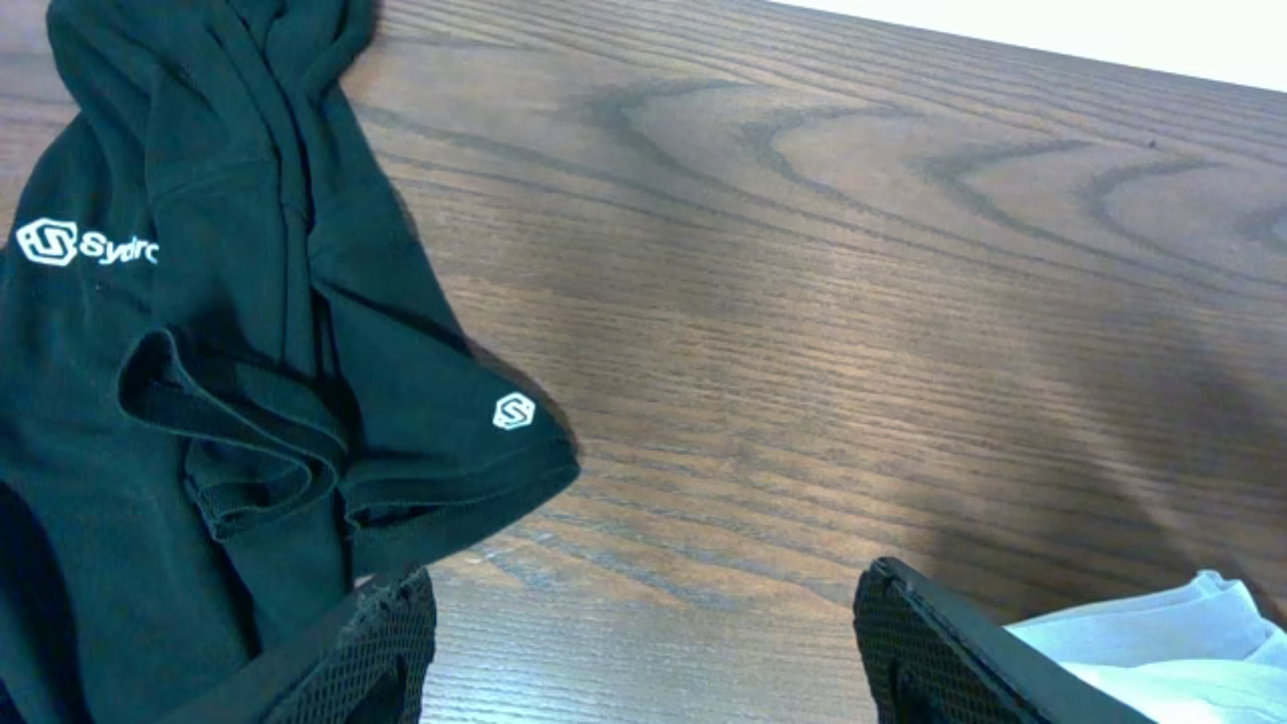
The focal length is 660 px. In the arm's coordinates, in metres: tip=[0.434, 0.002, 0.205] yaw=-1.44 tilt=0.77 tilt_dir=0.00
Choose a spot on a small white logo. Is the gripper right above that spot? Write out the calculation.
Small white logo: pixel (51, 242)
Going straight down, the gripper lands at: (586, 575)
Gap right in the image: about -0.249 m
Gap up in the image: about 0.141 m
Image right, in the arm's axes = (cos(yaw), sin(yaw)) = (cos(-1.44), sin(-1.44)) = (0.130, -0.991)
Image up, in the arm's axes = (-sin(yaw), cos(yaw)) = (0.991, 0.130)
Move = gap right * image right + gap up * image up = -0.249 * (0.130, -0.991) + 0.141 * (0.991, 0.130) = (0.107, 0.265) m
New position = tip + move = (0.434, 0.002) + (0.107, 0.265) = (0.541, 0.267) m
Length of the move = sqrt(0.107^2 + 0.265^2) = 0.286 m
Lined up (within 0.02 m)? 0.286 >= 0.02, so no
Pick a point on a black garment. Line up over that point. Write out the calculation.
Black garment: pixel (270, 443)
Going straight down, the gripper lands at: (586, 575)
Gap right in the image: about -0.129 m
Gap up in the image: about 0.049 m
Image right, in the arm's axes = (cos(yaw), sin(yaw)) = (cos(-1.44), sin(-1.44)) = (0.130, -0.991)
Image up, in the arm's axes = (-sin(yaw), cos(yaw)) = (0.991, 0.130)
Move = gap right * image right + gap up * image up = -0.129 * (0.130, -0.991) + 0.049 * (0.991, 0.130) = (0.032, 0.134) m
New position = tip + move = (0.434, 0.002) + (0.032, 0.134) = (0.466, 0.136) m
Length of the move = sqrt(0.032^2 + 0.134^2) = 0.138 m
Already lined up (within 0.02 m)? 0.138 >= 0.02, so no
